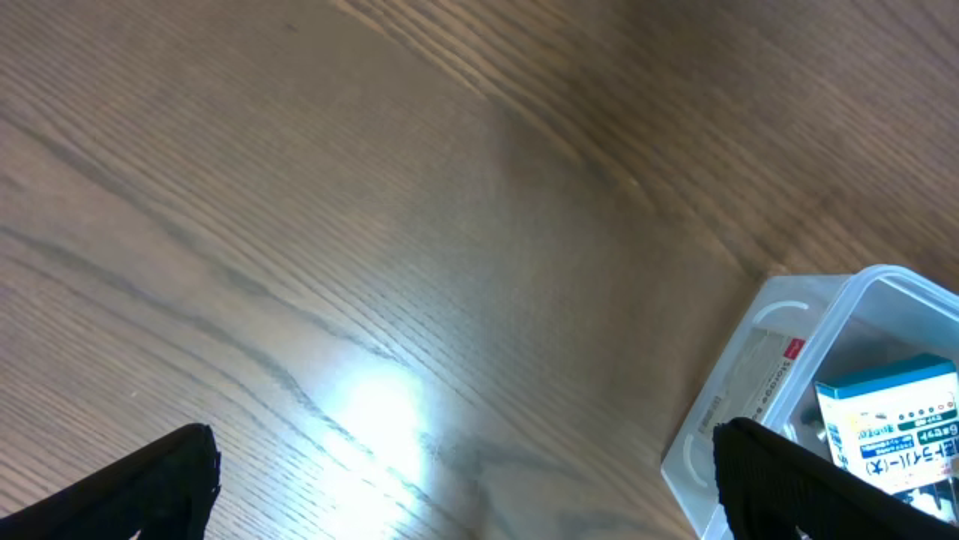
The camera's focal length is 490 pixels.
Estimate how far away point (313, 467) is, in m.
0.344
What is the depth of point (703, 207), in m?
0.338
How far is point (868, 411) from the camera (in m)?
0.304
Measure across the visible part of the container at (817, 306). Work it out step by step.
Physical size ≈ 19.5 cm
Opposite edges: (664, 475), (919, 276)
Apparent size = √((919 − 664)² + (475 − 276)²) = 323 px
